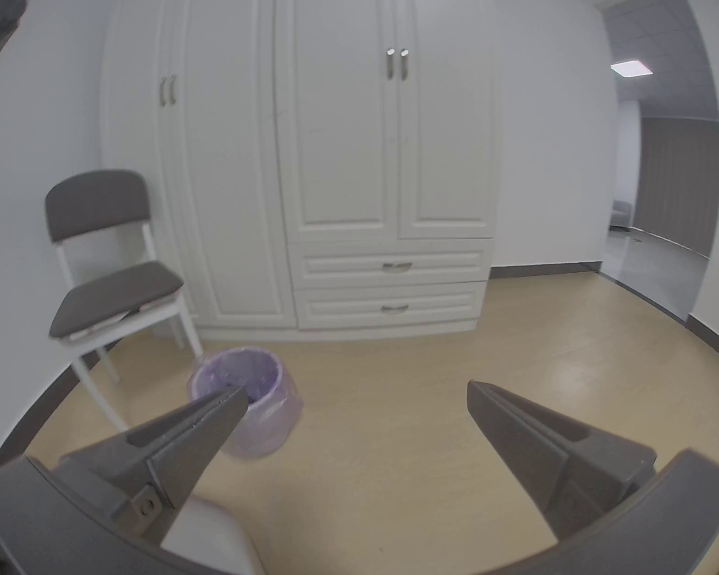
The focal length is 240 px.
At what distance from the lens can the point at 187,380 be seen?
77.2 cm

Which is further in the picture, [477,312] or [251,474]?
[477,312]

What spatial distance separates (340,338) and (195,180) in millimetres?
844

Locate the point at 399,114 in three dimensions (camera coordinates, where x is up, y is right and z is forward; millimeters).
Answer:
(553, 133, 652)

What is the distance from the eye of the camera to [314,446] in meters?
0.602

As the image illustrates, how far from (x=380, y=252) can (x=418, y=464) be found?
0.673 m

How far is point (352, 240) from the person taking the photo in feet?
2.725

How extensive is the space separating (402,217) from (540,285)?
1337 millimetres

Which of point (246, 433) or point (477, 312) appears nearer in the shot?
point (246, 433)

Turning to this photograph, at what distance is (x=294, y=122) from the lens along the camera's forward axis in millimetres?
640

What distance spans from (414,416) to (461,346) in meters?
0.413

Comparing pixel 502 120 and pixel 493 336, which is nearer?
pixel 502 120

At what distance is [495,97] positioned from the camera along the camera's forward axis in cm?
62.8

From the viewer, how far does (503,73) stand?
96.0 cm

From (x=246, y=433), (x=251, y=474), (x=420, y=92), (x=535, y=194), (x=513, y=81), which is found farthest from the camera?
(x=535, y=194)

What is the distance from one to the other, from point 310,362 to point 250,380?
1.013ft

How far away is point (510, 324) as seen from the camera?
3.615ft

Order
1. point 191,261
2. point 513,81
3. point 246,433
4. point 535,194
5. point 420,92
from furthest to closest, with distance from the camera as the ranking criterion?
point 535,194 → point 513,81 → point 191,261 → point 420,92 → point 246,433

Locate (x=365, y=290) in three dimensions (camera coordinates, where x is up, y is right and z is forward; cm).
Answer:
(-1.1, 2.3, 92.2)

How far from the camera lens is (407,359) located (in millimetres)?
929

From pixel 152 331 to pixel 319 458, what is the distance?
3.478ft

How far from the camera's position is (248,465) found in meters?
0.526

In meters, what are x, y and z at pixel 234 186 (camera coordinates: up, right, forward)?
(0.339, -0.424, 0.712)
